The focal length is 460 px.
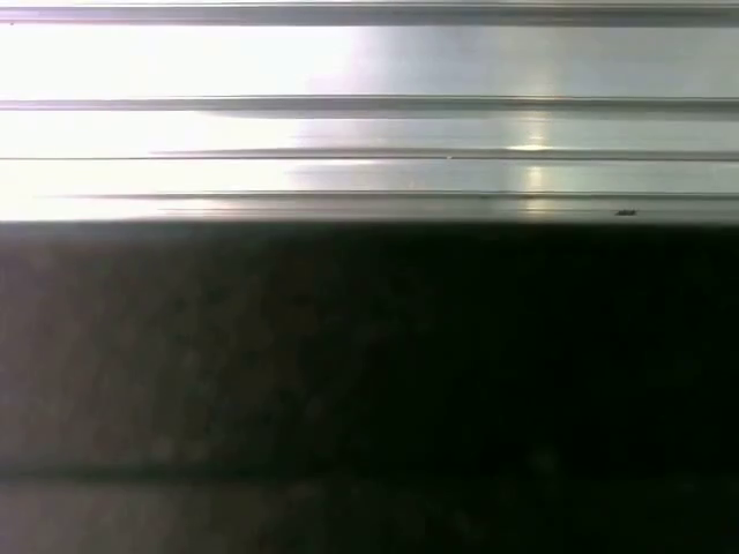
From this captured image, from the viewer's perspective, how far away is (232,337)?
0.153 metres

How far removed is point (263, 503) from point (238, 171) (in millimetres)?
130

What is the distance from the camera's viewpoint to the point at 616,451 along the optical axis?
12.5 centimetres

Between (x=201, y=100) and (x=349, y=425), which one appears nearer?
(x=349, y=425)

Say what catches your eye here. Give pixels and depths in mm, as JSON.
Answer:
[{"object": "slatted table", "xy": [370, 128], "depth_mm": 193}]

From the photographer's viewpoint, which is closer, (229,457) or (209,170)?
(229,457)

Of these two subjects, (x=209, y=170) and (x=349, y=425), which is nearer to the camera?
(x=349, y=425)

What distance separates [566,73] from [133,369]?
20.6 centimetres

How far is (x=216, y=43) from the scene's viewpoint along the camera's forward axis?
190mm

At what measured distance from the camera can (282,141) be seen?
19.3 centimetres

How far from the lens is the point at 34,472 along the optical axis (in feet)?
0.524

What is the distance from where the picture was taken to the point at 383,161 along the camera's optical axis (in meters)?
0.194

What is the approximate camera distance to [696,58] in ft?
0.626

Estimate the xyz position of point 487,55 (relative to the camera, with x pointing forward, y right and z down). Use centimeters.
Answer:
(19.0, 5.1, -9.5)

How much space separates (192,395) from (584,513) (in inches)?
4.88

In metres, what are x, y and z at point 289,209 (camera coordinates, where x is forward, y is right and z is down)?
(0.194, -0.033, -0.031)

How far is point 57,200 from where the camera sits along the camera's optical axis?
0.195 metres

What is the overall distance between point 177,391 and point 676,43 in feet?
0.789
